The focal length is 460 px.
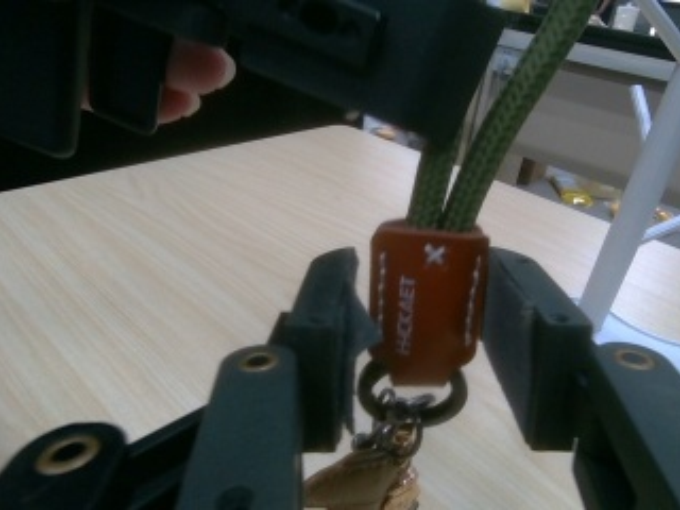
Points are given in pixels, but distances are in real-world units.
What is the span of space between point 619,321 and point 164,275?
0.322m

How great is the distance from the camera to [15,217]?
15.25 inches

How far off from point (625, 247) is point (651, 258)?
16.7 cm

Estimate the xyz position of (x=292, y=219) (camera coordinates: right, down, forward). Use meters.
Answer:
(-0.041, -0.031, 0.415)

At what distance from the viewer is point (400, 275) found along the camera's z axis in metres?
0.088

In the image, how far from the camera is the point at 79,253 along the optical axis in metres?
0.353

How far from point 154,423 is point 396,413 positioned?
0.582 feet

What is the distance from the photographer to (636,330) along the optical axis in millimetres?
300

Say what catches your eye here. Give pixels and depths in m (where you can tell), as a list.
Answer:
- cord (491, 128)
- metal ring (411, 400)
- white stand (661, 160): 0.242 m

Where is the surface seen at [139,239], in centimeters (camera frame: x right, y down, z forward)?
(-15.6, -1.2, 37.4)

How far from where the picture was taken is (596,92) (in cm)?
127.0

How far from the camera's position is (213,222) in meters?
0.403

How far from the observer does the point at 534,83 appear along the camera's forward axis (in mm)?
78

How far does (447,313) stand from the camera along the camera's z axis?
89 mm

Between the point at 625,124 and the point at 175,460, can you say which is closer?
the point at 175,460

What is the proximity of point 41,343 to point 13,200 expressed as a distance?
19.5 cm

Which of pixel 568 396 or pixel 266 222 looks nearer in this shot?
pixel 568 396

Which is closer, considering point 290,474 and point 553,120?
point 290,474
